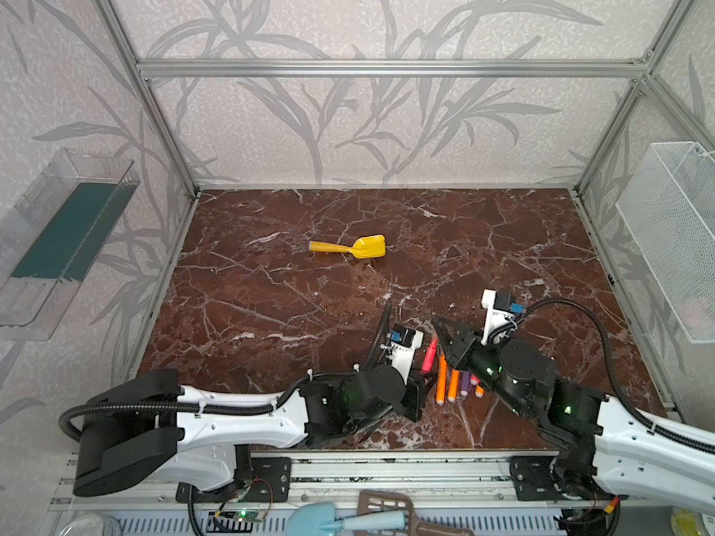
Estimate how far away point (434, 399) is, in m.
0.845
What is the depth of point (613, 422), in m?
0.540
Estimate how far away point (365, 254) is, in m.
1.091
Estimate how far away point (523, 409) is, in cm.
60.2
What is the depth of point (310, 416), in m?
0.561
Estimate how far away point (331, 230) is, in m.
1.139
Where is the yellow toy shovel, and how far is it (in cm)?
(369, 246), 109.9 cm
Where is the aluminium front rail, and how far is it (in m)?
(540, 478), 0.746 m
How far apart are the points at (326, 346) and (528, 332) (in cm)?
46.4
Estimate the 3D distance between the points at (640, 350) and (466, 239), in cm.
46.4
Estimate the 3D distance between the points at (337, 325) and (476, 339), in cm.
39.7
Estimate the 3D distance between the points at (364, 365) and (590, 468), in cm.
39.4
